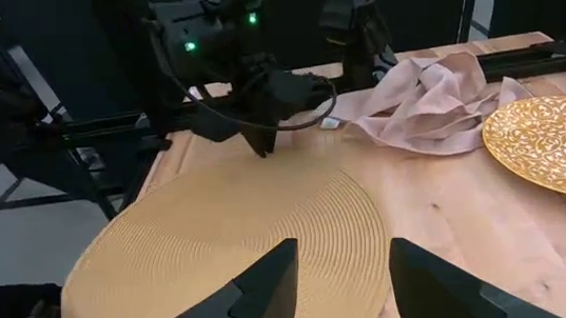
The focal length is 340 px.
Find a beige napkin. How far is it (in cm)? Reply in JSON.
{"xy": [422, 114], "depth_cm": 45.5}
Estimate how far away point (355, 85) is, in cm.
59.0
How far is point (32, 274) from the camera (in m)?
1.546
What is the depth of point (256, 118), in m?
0.447
